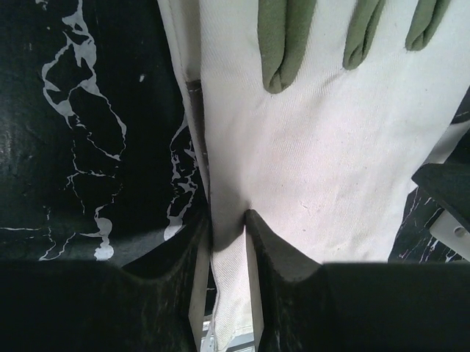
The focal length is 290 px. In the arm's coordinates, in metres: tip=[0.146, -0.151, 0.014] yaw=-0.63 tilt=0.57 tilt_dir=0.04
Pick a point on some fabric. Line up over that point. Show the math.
Fabric: at (284, 20)
Where the gripper would land: (227, 214)
Error right in the image ~ 0.023 m
Error up in the image ~ 0.089 m
Image right, in the arm's axes = (cos(yaw), sin(yaw)) = (cos(-0.63), sin(-0.63)) = (0.808, -0.589)
Image up, in the arm's axes = (-sin(yaw), cos(yaw)) = (0.589, 0.808)
Move = error right * image right + error up * image up = 0.023 * (0.808, -0.589) + 0.089 * (0.589, 0.808) = (0.071, 0.058) m
New position = tip + move = (0.146, -0.151) + (0.071, 0.058) = (0.217, -0.093) m
Distance to move = sqrt(0.071**2 + 0.058**2) = 0.092 m
Lined up before moving (within 0.02 m)? 0.092 >= 0.02, so no
